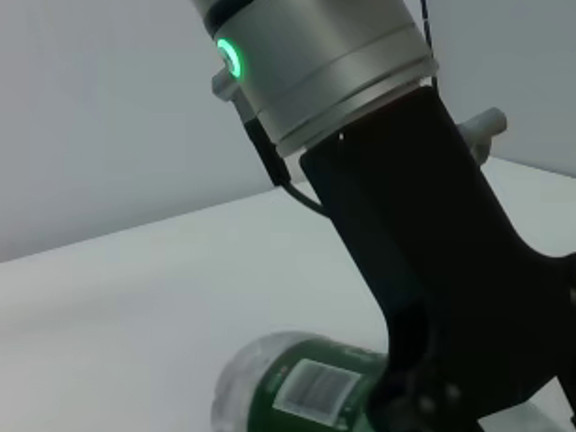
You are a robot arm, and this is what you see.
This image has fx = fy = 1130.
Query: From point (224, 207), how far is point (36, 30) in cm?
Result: That's roughly 18.6 cm.
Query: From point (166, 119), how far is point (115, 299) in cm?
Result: That's roughly 20.6 cm.
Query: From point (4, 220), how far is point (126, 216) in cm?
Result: That's roughly 8.7 cm.
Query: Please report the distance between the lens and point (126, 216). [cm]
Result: Somewhere near 88.3 cm.
